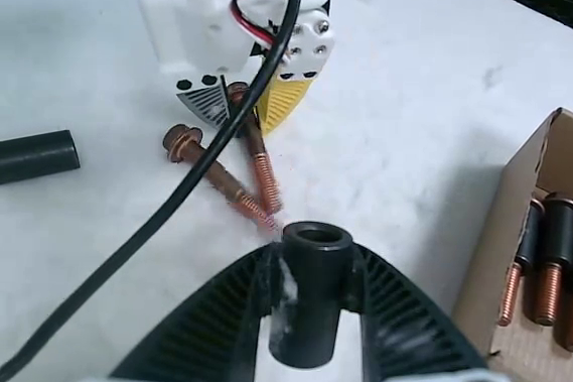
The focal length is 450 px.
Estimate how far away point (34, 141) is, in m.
0.19
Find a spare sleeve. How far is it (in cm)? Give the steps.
Pixel: (35, 155)
Edges: (33, 136), (40, 176)
Size in pixels = √((40 − 33)² + (176 − 136)²) = 41 px
Actual size ≈ 1.7 cm
Distance from the camera = focal length × actual size ÷ size in pixels = 450 × 1.7 ÷ 41 = 18.7 cm
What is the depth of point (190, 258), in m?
0.20
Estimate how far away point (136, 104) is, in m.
0.24
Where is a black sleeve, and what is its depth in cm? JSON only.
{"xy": [307, 312], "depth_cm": 12.6}
